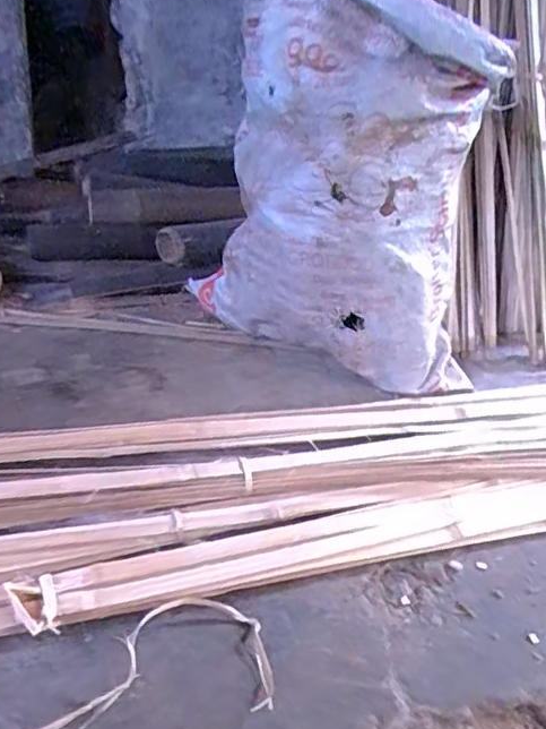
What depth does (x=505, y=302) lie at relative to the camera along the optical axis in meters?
1.285

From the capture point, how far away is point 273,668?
2.213 feet

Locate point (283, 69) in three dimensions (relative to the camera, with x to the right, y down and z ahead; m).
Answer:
(0.015, -0.428, 0.933)

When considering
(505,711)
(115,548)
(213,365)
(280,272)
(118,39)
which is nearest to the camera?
(505,711)

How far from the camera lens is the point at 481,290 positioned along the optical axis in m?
1.257

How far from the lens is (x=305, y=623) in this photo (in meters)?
0.712

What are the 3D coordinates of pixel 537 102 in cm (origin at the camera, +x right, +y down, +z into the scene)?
(47.9, -47.4, 116.3)

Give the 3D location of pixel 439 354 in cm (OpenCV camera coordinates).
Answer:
(29.6, -1.7, 115.1)

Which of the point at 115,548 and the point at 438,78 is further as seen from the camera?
the point at 438,78

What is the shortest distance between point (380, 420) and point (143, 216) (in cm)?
85.8

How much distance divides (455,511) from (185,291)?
2.254 ft

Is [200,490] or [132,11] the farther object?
[132,11]

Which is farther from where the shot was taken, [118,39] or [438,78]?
[118,39]

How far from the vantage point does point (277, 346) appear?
1160 mm

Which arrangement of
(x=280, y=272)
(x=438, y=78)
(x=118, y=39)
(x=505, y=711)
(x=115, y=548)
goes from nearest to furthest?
(x=505, y=711)
(x=115, y=548)
(x=438, y=78)
(x=280, y=272)
(x=118, y=39)

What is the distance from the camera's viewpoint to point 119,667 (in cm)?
63.5

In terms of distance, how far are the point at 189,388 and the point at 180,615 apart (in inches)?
18.40

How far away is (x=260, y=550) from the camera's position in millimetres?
772

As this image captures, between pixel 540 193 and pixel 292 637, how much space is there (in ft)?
3.143

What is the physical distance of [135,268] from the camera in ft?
4.421

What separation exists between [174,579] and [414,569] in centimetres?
29.2

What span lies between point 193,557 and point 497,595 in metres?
0.366

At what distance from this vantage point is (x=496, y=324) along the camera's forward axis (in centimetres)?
128.0
